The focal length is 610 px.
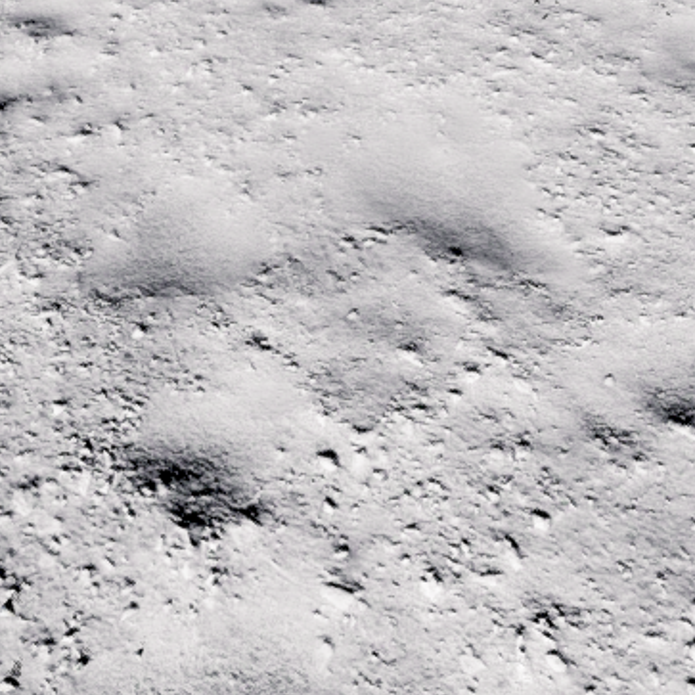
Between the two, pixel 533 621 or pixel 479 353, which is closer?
pixel 533 621

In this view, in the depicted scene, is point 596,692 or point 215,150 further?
point 215,150

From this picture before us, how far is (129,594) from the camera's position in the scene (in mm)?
2599

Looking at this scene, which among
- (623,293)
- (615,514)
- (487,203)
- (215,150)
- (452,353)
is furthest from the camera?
(215,150)

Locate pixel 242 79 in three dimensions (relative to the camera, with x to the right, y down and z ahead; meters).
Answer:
(-0.79, -2.01, 4.34)

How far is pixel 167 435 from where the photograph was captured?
2933 mm

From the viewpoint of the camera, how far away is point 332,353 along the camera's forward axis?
10.4 ft

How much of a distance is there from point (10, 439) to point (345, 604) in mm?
1698

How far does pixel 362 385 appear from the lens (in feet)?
10.1

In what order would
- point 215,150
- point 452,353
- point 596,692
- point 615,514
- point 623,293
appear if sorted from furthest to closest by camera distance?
point 215,150 → point 623,293 → point 452,353 → point 615,514 → point 596,692

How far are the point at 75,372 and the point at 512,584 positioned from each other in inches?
88.1

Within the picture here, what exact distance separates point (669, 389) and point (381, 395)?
1.41m

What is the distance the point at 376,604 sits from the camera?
8.47 ft

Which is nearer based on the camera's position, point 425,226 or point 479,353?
point 479,353

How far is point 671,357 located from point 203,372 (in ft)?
7.77

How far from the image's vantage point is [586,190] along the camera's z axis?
3.75 metres

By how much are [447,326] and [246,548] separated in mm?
1447

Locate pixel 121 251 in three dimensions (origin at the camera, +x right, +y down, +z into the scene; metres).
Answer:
(-1.31, -0.57, 3.50)

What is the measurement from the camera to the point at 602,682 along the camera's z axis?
2453mm

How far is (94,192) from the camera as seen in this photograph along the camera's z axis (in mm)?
3742

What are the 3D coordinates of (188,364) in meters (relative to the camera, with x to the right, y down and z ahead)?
(-0.80, 0.07, 3.12)

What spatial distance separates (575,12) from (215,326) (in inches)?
157

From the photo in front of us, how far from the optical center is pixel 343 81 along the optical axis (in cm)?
432
